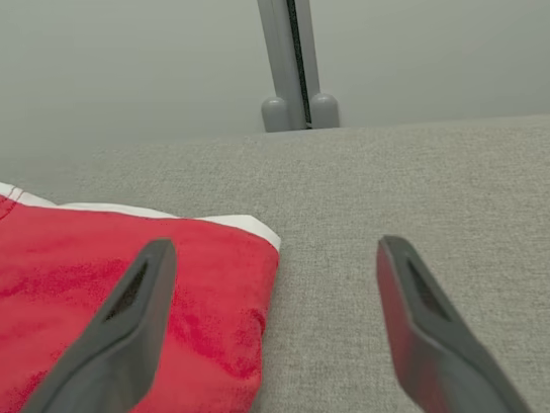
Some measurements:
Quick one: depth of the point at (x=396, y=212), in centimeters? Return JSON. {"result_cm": 30}
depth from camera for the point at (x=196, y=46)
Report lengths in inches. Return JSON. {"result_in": 28}
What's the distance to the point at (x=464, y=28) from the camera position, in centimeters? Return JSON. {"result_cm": 63}
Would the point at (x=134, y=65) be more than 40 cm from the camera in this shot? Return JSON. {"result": true}
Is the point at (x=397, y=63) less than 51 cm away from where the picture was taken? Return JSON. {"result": false}
